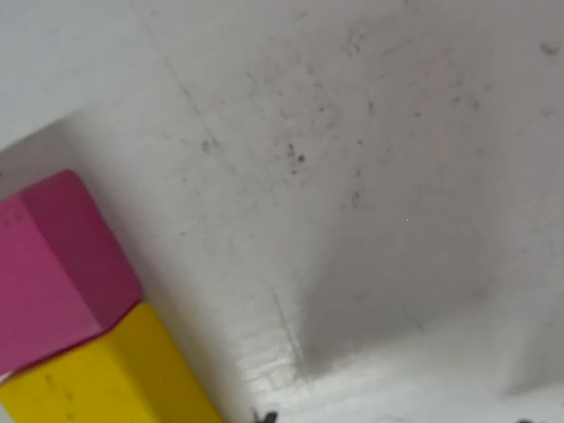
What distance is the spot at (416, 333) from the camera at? 10.1 centimetres
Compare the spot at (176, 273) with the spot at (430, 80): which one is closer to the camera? the spot at (430, 80)
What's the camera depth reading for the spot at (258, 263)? 10.4 centimetres
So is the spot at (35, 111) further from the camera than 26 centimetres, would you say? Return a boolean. false
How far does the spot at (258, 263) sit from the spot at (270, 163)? 2.1 centimetres
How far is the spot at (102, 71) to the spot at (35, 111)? 1.6 centimetres
